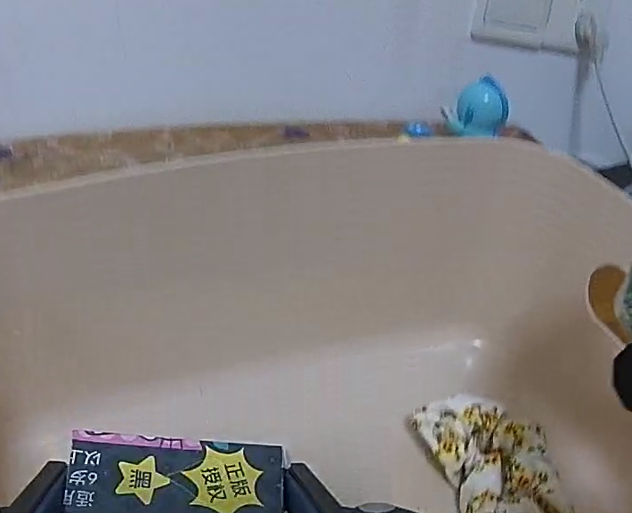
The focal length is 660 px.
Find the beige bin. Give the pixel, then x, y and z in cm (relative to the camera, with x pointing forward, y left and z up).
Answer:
(356,201), at (29.2, -1.8, 2.4)

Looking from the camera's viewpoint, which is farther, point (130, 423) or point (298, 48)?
point (298, 48)

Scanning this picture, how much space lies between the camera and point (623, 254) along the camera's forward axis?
11.24 inches

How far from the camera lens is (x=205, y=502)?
130 mm

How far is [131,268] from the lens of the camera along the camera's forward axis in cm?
25.7

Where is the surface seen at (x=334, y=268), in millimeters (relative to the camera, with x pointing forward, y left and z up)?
(305, -8, -6)

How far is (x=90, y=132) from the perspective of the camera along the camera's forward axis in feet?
1.790

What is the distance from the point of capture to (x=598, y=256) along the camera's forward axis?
299mm

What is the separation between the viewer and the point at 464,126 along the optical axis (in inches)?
22.90

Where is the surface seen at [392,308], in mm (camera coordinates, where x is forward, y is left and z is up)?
(336, -39, -26)

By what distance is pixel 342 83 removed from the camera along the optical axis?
0.601 metres

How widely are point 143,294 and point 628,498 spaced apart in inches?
9.46

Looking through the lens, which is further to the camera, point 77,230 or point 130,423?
point 130,423

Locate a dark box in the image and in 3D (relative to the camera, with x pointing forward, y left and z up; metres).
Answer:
[175, 492], at (0.130, 0.028, -0.049)

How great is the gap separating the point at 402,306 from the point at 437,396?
4.9 cm

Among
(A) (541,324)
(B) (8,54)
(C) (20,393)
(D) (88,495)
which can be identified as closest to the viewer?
(D) (88,495)

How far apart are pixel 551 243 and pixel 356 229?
0.103 metres

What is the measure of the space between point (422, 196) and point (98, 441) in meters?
0.208

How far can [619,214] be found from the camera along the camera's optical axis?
11.22 inches
